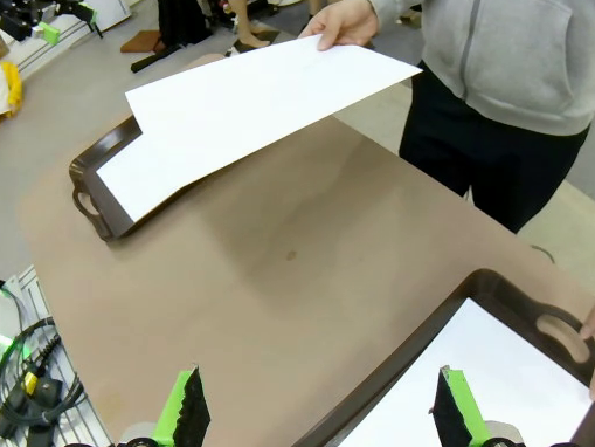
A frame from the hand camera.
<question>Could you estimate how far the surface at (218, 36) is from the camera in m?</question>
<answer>2.89 metres.</answer>
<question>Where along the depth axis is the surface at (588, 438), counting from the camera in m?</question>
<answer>0.35 metres.</answer>
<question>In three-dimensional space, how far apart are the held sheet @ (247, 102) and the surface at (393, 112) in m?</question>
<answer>1.67 metres.</answer>
